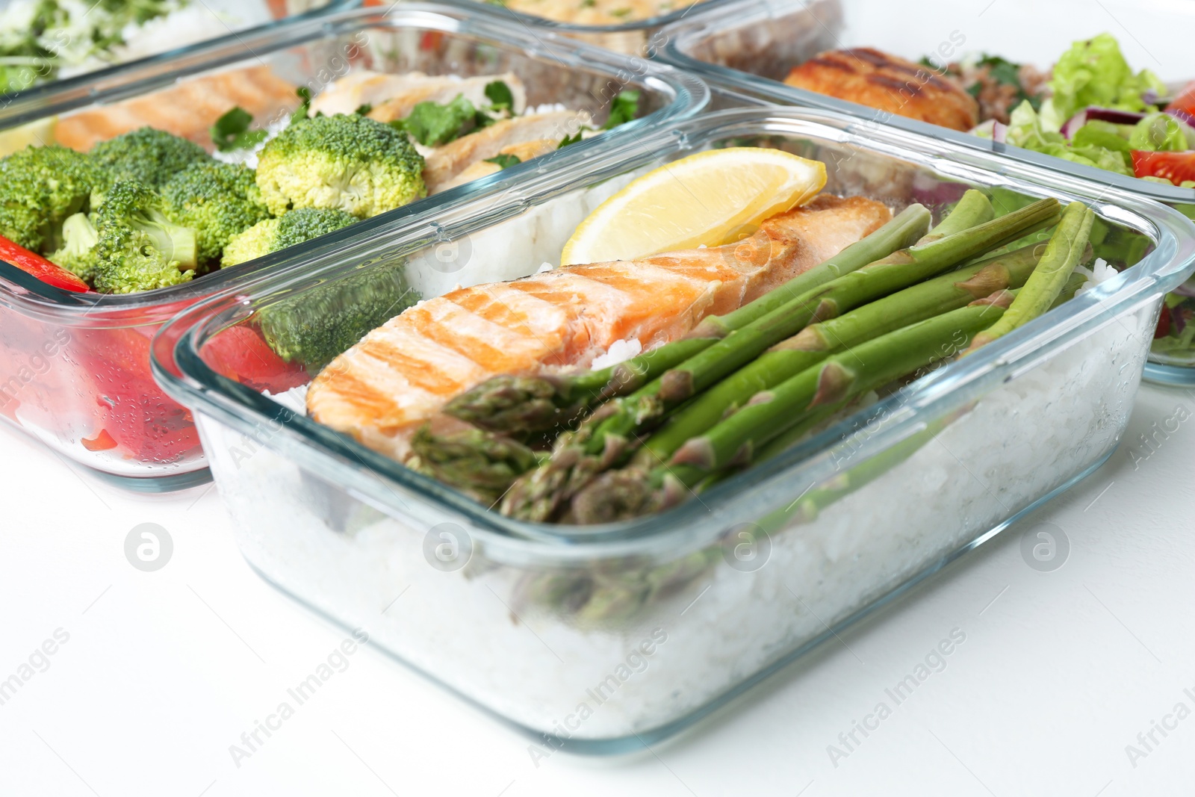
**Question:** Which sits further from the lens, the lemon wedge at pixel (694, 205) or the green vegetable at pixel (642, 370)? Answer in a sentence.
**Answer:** The lemon wedge, it's more distant.

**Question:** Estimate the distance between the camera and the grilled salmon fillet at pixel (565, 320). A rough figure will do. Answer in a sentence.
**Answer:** It's roughly 33 cm from the lens.

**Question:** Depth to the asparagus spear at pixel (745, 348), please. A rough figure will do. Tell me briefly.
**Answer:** Somewhere near 30 cm.

